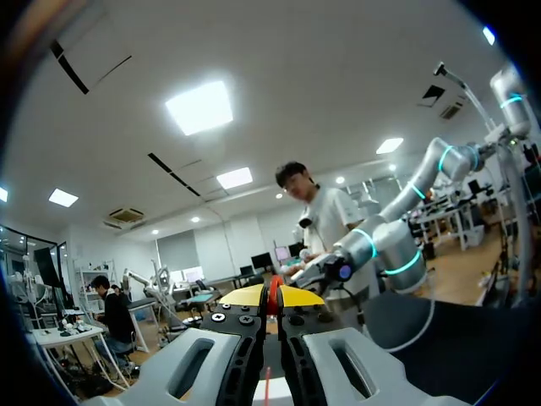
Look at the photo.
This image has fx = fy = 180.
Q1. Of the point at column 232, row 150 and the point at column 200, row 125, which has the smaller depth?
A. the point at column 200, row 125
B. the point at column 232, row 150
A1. A

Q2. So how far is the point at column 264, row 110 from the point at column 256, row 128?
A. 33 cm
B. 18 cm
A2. A

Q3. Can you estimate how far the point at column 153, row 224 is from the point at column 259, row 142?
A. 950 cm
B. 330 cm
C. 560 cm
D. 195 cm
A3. B

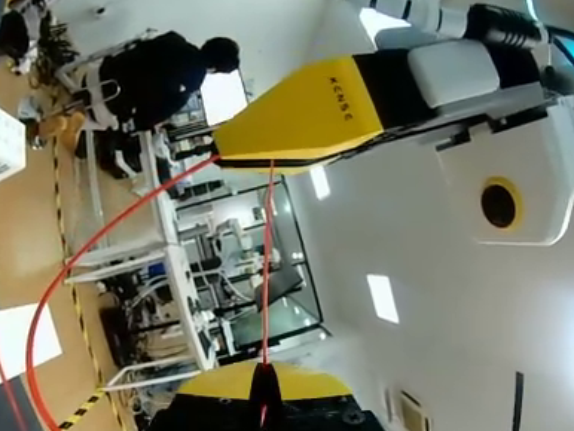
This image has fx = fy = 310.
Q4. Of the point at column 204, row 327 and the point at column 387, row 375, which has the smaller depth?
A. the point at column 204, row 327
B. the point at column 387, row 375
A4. A

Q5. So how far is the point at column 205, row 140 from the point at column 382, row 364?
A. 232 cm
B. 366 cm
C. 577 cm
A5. B

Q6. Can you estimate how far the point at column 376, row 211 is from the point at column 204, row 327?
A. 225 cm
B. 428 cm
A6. A

